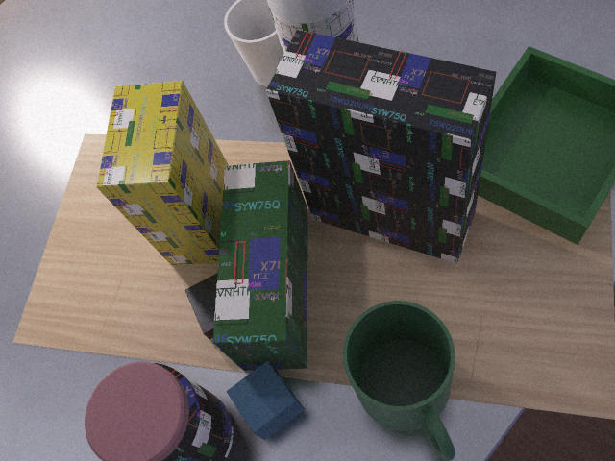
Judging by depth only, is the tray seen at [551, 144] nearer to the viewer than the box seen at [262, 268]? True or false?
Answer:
false
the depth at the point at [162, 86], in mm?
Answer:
~535mm
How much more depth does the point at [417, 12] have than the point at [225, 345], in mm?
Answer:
~226mm
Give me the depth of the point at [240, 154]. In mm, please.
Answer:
~695mm
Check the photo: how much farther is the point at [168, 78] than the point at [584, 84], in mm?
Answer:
~127mm
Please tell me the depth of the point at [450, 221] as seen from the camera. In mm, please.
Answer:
~528mm
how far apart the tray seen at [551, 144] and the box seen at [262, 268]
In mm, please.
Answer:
~318mm
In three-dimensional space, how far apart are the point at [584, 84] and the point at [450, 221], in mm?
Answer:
~231mm
